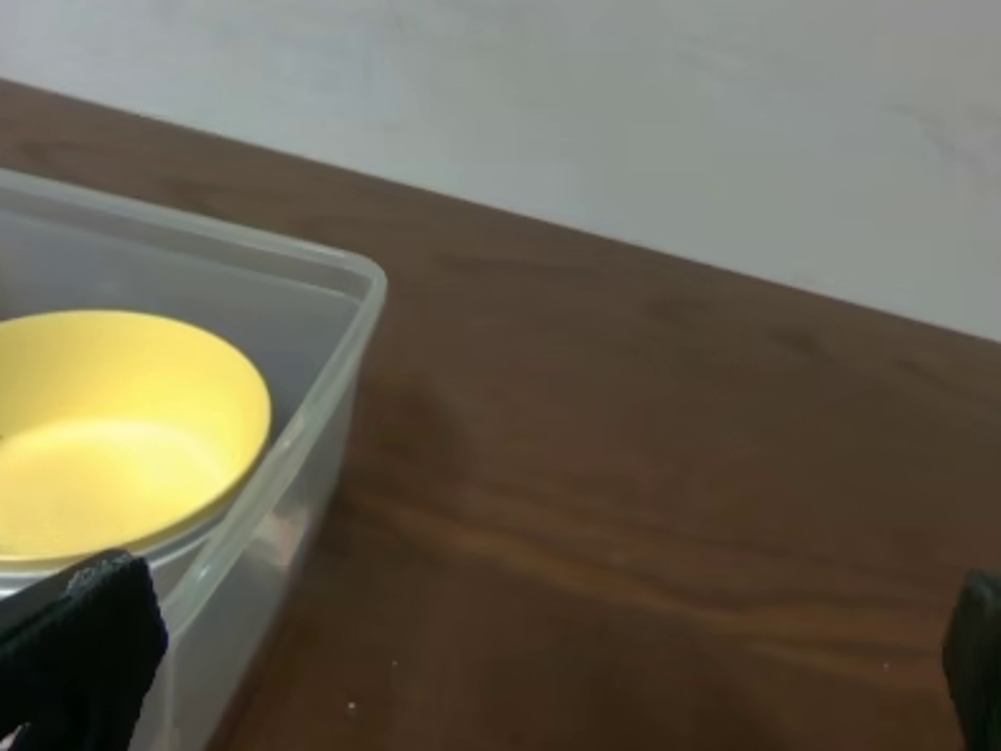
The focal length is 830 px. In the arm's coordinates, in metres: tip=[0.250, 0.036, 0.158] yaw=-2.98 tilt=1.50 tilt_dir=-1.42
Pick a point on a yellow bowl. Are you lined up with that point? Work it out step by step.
Yellow bowl: pixel (57, 436)
Going straight down, the gripper lands: below the picture
Offset right in the picture ≈ -0.153 m
Offset up in the picture ≈ 0.165 m
Picture right, in the arm's axes = (cos(yaw), sin(yaw)) = (cos(-2.98), sin(-2.98)) = (-0.987, -0.161)
Picture up, in the arm's axes = (-sin(yaw), cos(yaw)) = (0.161, -0.987)
Move = offset right × picture right + offset up × picture up = -0.153 × (-0.987, -0.161) + 0.165 × (0.161, -0.987) = (0.178, -0.138) m
Goal = tip + move = (0.250, 0.036) + (0.178, -0.138) = (0.428, -0.102) m
Length of the move = √(0.178² + (-0.138)²) = 0.225 m
Lined up (within 0.02 m)? 0.225 ≥ 0.02, so no
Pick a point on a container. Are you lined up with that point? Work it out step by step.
Container: pixel (47, 245)
Going straight down, the gripper lands: below the picture
Offset right in the picture ≈ -0.181 m
Offset up in the picture ≈ 0.224 m
Picture right, in the arm's axes = (cos(yaw), sin(yaw)) = (cos(-2.98), sin(-2.98)) = (-0.987, -0.161)
Picture up, in the arm's axes = (-sin(yaw), cos(yaw)) = (0.161, -0.987)
Move = offset right × picture right + offset up × picture up = -0.181 × (-0.987, -0.161) + 0.224 × (0.161, -0.987) = (0.215, -0.192) m
Goal = tip + move = (0.250, 0.036) + (0.215, -0.192) = (0.465, -0.156) m
Length of the move = √(0.215² + (-0.192)²) = 0.288 m
Lined up (within 0.02 m)? 0.288 ≥ 0.02, so no
